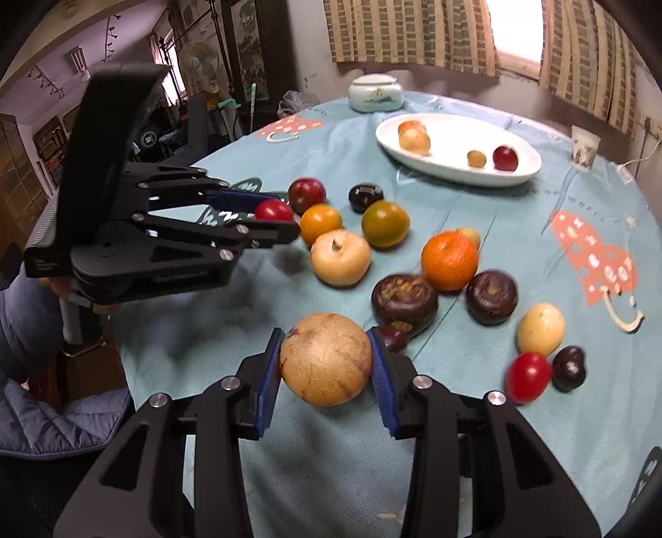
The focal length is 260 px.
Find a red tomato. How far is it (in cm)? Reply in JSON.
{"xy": [269, 210], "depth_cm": 16.8}
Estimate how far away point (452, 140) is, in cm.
35.0
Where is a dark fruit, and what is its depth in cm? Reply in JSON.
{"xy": [490, 290], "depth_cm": 15.0}
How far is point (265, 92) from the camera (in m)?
1.367
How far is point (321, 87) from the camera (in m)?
1.328
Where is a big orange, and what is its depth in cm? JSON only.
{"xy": [449, 258], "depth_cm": 16.2}
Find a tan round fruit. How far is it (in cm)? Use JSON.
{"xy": [325, 351], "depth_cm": 9.2}
